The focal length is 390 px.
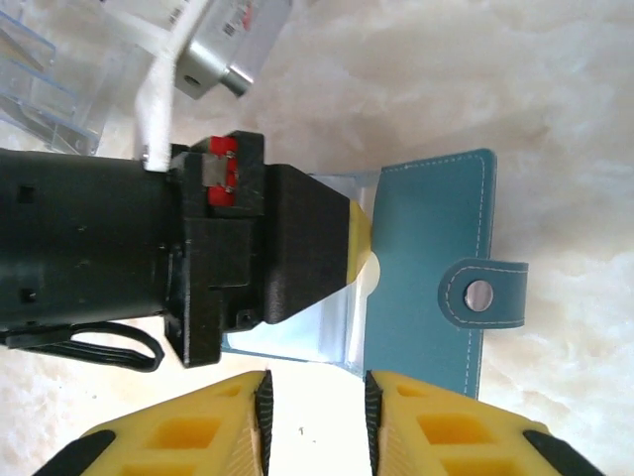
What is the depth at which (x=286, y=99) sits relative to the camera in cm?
22.7

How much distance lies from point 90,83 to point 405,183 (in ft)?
0.87

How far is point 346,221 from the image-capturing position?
157mm

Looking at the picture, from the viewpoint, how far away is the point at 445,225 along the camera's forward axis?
0.16m

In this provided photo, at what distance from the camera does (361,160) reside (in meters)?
0.21

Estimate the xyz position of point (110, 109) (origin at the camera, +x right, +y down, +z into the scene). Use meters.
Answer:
(-0.155, -0.099, 0.290)

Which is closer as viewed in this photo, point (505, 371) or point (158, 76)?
point (158, 76)

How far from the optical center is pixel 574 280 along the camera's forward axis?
0.17 meters

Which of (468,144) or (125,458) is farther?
(468,144)

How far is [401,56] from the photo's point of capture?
199mm

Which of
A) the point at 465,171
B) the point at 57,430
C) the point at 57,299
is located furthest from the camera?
the point at 57,430

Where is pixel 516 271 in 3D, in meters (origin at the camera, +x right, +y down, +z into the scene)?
(0.075, 0.011, 0.146)

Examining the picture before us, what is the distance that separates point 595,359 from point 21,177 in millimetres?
216

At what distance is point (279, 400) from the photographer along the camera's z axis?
0.23 meters

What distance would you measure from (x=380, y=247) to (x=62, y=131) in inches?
10.15

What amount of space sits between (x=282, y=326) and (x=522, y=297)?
113 millimetres

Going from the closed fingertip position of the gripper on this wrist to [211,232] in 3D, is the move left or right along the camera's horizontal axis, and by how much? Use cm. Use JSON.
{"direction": "left", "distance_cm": 2.9}

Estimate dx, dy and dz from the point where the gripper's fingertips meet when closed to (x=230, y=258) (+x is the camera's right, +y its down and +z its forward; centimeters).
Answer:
(-2.5, -3.1, 1.7)

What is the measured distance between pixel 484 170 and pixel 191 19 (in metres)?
0.12

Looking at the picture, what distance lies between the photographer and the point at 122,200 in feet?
0.37

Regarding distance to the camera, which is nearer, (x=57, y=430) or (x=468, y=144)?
(x=468, y=144)

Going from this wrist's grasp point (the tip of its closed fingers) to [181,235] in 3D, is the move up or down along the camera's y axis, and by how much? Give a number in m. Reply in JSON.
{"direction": "up", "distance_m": 0.037}

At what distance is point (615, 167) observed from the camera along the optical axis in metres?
0.16

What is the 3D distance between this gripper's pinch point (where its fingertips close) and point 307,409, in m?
0.14

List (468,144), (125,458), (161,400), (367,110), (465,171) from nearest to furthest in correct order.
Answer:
(125,458) < (465,171) < (468,144) < (367,110) < (161,400)

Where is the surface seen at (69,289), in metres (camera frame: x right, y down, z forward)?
(-0.068, 0.013, 0.106)

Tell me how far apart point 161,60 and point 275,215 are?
0.06 meters
